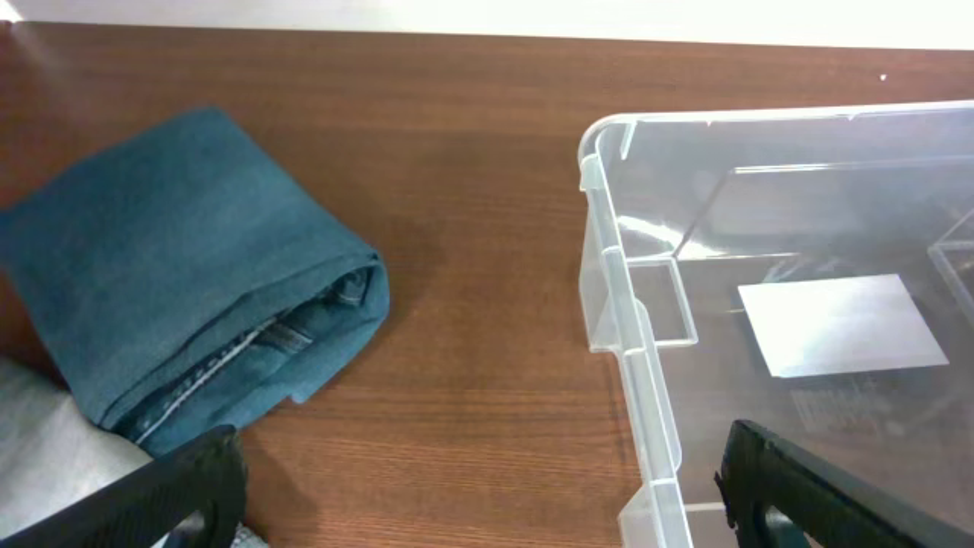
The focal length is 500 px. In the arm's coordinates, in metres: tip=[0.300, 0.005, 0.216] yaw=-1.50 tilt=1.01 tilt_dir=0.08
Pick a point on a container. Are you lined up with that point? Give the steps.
Container: pixel (776, 279)
Where the gripper would land if lowered vertically: (489, 535)
Offset right in the image ~ 0.216 m
Offset up in the image ~ 0.172 m
Image right, in the arm's axes = (cos(yaw), sin(yaw)) = (cos(-1.50), sin(-1.50)) = (0.071, -0.997)
Image up, in the arm's axes = (-sin(yaw), cos(yaw)) = (0.997, 0.071)
Move = offset right * image right + offset up * image up = 0.216 * (0.071, -0.997) + 0.172 * (0.997, 0.071) = (0.187, -0.203) m
New position = tip + move = (0.300, 0.005) + (0.187, -0.203) = (0.487, -0.198) m
Distance to move = sqrt(0.187**2 + (-0.203)**2) = 0.276 m
Lined up (within 0.02 m)? 0.276 >= 0.02, so no
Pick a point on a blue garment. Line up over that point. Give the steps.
Blue garment: pixel (204, 289)
Where the gripper would land if lowered vertically: (489, 535)
Offset right in the image ~ -0.176 m
Offset up in the image ~ 0.129 m
Image right, in the arm's axes = (cos(yaw), sin(yaw)) = (cos(-1.50), sin(-1.50)) = (0.071, -0.997)
Image up, in the arm's axes = (-sin(yaw), cos(yaw)) = (0.997, 0.071)
Move = offset right * image right + offset up * image up = -0.176 * (0.071, -0.997) + 0.129 * (0.997, 0.071) = (0.116, 0.185) m
New position = tip + move = (0.300, 0.005) + (0.116, 0.185) = (0.416, 0.190) m
Distance to move = sqrt(0.116**2 + 0.185**2) = 0.218 m
Lined up to begin with (within 0.02 m)? 0.218 >= 0.02, so no
